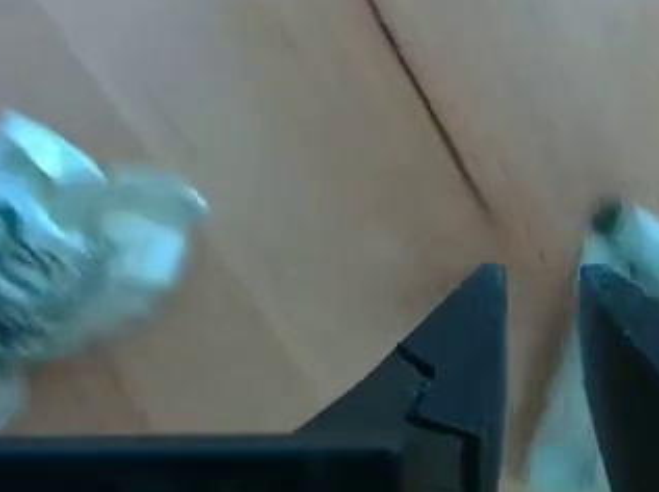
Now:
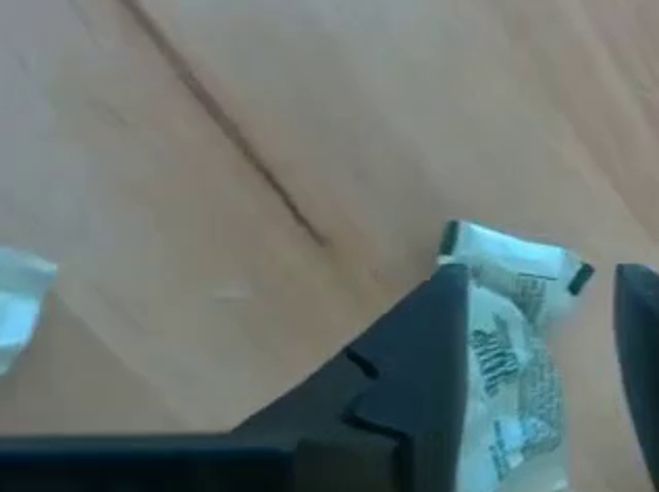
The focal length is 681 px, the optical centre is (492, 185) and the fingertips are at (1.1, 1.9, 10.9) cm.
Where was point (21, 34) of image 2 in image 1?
out of view
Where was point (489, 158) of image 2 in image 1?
out of view
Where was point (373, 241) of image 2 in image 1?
[542, 218]
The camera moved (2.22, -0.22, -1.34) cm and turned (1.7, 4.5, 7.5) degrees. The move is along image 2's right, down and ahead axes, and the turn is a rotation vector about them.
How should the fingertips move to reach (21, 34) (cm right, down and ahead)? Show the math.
Same point in image 1: out of view, so can't triangulate
Depth by eye ≈ 10.6 cm
Right of the camera = (x - centre x) · depth / focal length = (21 - 492) · 10.6 / 681 = -7.3 cm
Down from the camera = (y - centre y) · depth / focal length = (34 - 185) · 10.6 / 681 = -2.4 cm
Offset = (right, down, depth) - fingertips = (-7.3, -2.4, 10.6) - (1.1, 1.9, 10.9) = (-8.4, -4.3, -0.3) cm
Between the fingers? no
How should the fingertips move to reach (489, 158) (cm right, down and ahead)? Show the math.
Same point in image 1: out of view, so can't triangulate
Depth by eye ≈ 12.9 cm
Right of the camera = (x - centre x) · depth / focal length = (489 - 492) · 12.9 / 681 = -0.1 cm
Down from the camera = (y - centre y) · depth / focal length = (158 - 185) · 12.9 / 681 = -0.5 cm
Offset = (right, down, depth) - fingertips = (-0.1, -0.5, 12.9) - (1.1, 1.9, 10.9) = (-1.2, -2.4, 2.0) cm
Between the fingers? no
